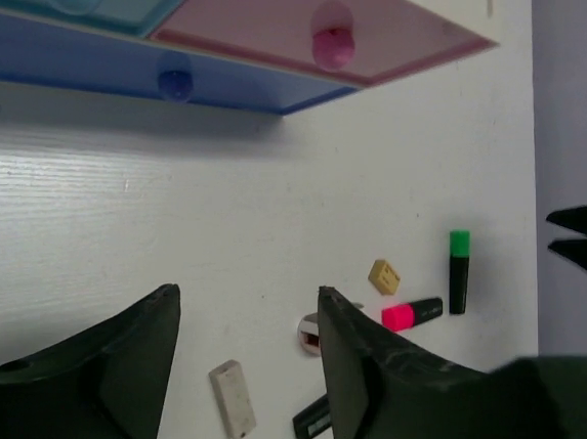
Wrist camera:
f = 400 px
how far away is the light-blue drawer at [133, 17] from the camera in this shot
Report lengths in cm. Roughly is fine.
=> around 15 centimeters
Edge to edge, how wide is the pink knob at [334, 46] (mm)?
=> around 19 millimeters
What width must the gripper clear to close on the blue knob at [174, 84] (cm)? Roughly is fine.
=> around 2 centimeters
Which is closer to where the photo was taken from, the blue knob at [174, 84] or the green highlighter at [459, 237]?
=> the blue knob
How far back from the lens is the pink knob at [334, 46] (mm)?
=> around 175 millimeters
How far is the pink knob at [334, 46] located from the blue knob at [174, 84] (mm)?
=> around 88 millimeters
